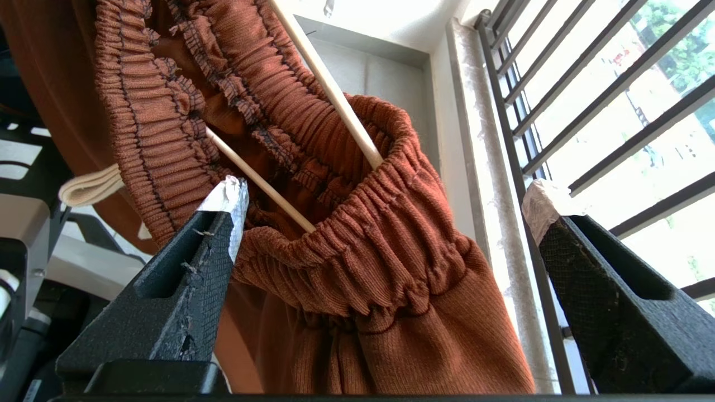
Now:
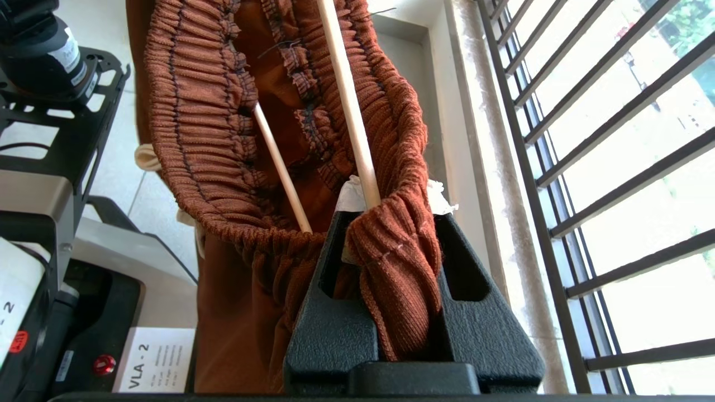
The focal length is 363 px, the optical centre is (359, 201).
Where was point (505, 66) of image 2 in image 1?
[504, 95]
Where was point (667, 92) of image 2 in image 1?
[670, 130]
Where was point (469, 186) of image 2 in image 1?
[465, 215]
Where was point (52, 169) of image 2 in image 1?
[29, 190]
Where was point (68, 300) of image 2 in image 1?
[38, 327]
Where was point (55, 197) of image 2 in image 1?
[28, 221]
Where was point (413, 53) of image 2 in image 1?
[413, 78]
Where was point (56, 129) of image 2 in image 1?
[38, 148]
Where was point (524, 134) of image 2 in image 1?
[522, 165]
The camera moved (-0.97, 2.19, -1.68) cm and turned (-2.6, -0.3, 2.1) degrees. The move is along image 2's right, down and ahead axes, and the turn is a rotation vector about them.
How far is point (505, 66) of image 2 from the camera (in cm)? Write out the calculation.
Same point in image 1: (504, 95)
Lens distortion: small
With the camera's turn undone = (504, 95) rotated by (2.6, 0.3, -2.1) degrees = (504, 71)
Parallax in y = 71 − 66 = 5 px, too small to triangulate
Depth by eye ≈ 102.9 cm
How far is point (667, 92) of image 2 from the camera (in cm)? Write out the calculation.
Same point in image 1: (670, 130)
Lens distortion: small
With the camera's turn undone = (670, 130) rotated by (2.6, 0.3, -2.1) degrees = (674, 101)
Parallax in y = 101 − 92 = 9 px, too small to triangulate
Depth by eye ≈ 61.6 cm
